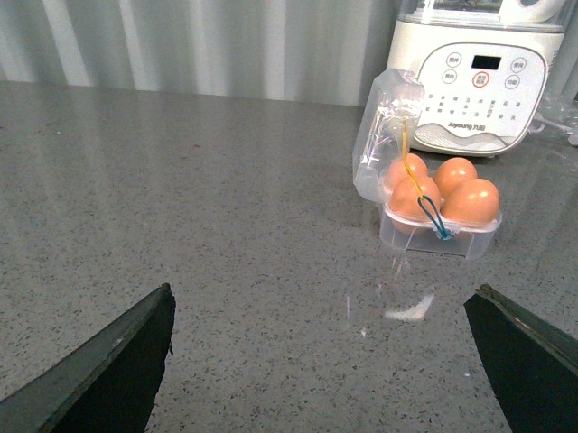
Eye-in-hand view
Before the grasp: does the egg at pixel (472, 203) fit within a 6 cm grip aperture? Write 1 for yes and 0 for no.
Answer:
1
